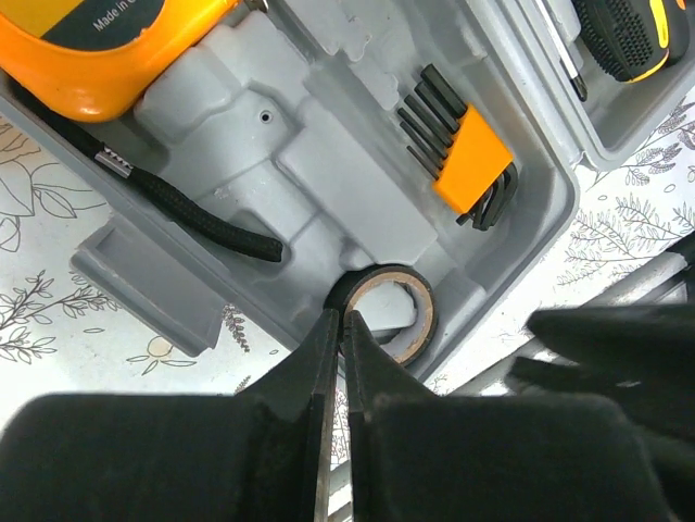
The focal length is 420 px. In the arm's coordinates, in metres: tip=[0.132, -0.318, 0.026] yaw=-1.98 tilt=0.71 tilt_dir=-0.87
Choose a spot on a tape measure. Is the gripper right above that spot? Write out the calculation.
Tape measure: pixel (88, 57)
Where the gripper would land: (332, 312)
Offset right in the image ≈ -0.066 m
Offset up in the image ≈ 0.079 m
Image right, in the arm's axes = (cos(yaw), sin(yaw)) = (cos(-1.98), sin(-1.98)) = (-0.398, -0.917)
Image up, in the arm's axes = (-sin(yaw), cos(yaw)) = (0.917, -0.398)
Move = offset right × image right + offset up × image up = -0.066 × (-0.398, -0.917) + 0.079 × (0.917, -0.398) = (0.099, 0.029) m
Goal = tip + move = (0.132, -0.318) + (0.099, 0.029) = (0.231, -0.289) m
Length of the move = √(0.099² + 0.029²) = 0.103 m
Lined up (within 0.02 m)? 0.103 ≥ 0.02, so no
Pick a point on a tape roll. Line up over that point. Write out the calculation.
Tape roll: pixel (411, 342)
Where the gripper would land: (332, 312)
Offset right in the image ≈ 0.030 m
Offset up in the image ≈ -0.013 m
Image right, in the arm's axes = (cos(yaw), sin(yaw)) = (cos(-1.98), sin(-1.98)) = (-0.398, -0.917)
Image up, in the arm's axes = (-sin(yaw), cos(yaw)) = (0.917, -0.398)
Move = offset right × image right + offset up × image up = 0.030 × (-0.398, -0.917) + (-0.013) × (0.917, -0.398) = (-0.024, -0.022) m
Goal = tip + move = (0.132, -0.318) + (-0.024, -0.022) = (0.108, -0.340) m
Length of the move = √((-0.024)² + (-0.022)²) = 0.033 m
Lined up before the move (within 0.02 m)? 0.033 ≥ 0.02, so no
